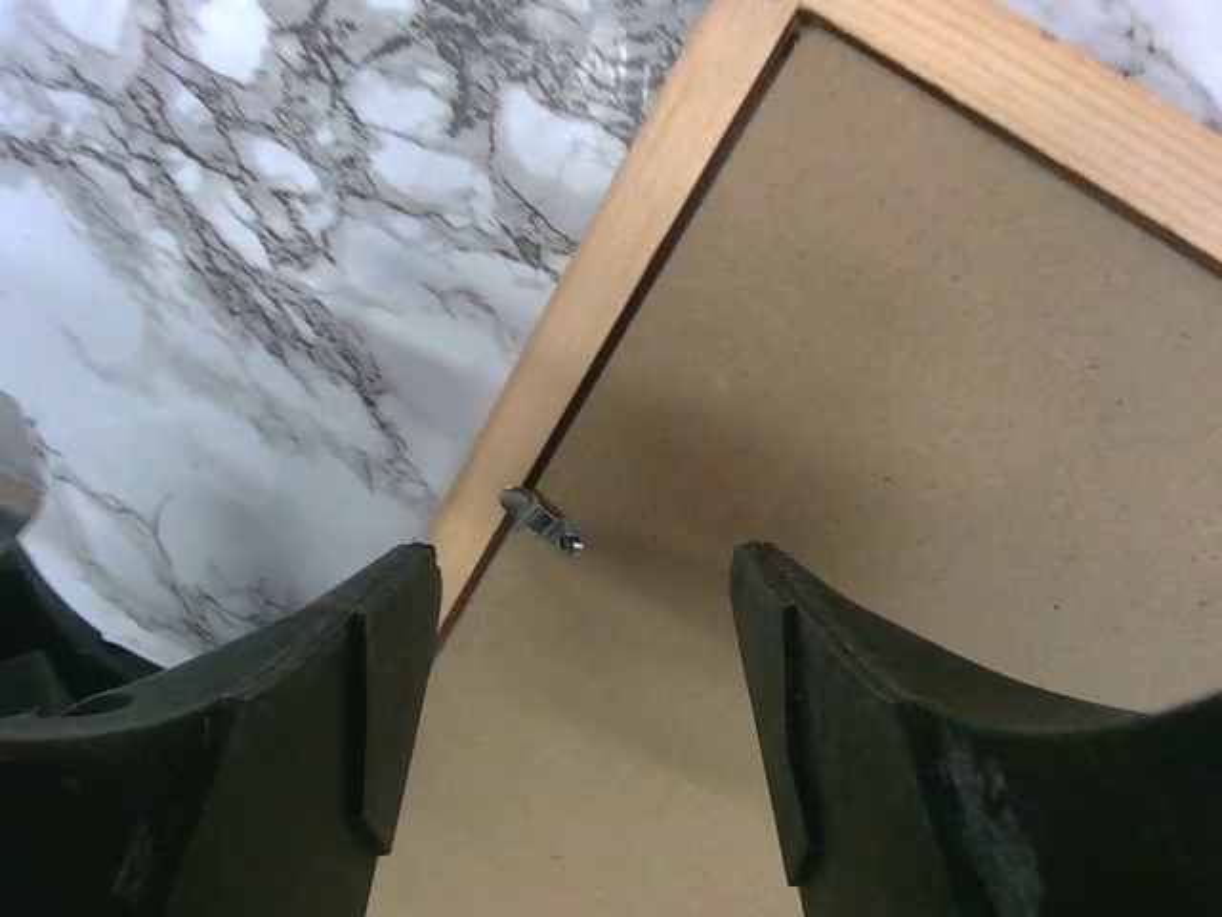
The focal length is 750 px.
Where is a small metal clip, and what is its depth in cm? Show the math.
Pixel: (541, 520)
Edge pixels: (508, 489), (578, 553)
Apparent span = √((578 − 508)² + (553 − 489)²) = 95 px
Physical span ≈ 2.3 cm
Depth = focal length × physical span ÷ apparent span = 750 × 2.3 ÷ 95 = 18.2 cm
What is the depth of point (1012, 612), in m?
0.153
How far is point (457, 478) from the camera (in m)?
0.177
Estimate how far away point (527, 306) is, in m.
0.175
